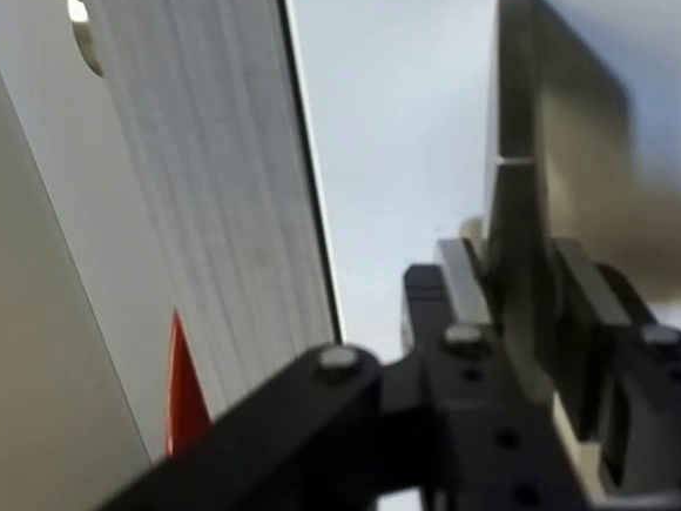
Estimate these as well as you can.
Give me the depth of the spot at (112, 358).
121.6 centimetres
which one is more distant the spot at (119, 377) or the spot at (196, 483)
The spot at (119, 377)
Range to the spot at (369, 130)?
16.9 centimetres
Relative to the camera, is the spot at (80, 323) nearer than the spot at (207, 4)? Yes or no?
No
